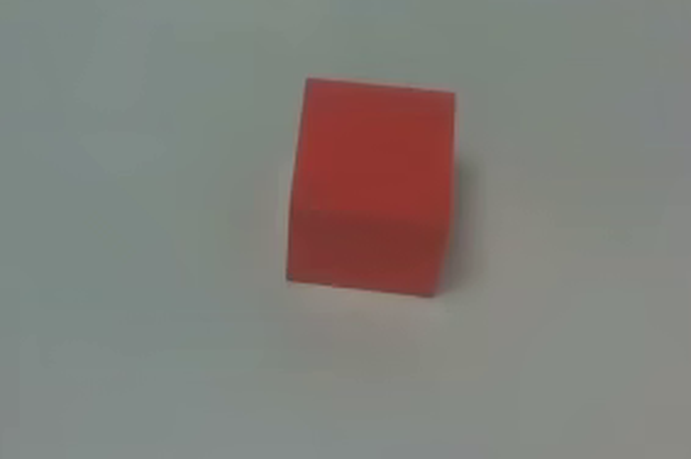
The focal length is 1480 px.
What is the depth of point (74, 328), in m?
0.392
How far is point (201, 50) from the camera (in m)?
0.453
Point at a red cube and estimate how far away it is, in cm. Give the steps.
Pixel: (372, 186)
Opposite edges: (363, 288), (385, 86)
Size in the image = √((385 − 363)² + (288 − 86)²) = 203 px
Actual size ≈ 5.4 cm
Distance = focal length × actual size / size in the image = 1480 × 5.4 / 203 = 39.4 cm
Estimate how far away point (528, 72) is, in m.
0.447
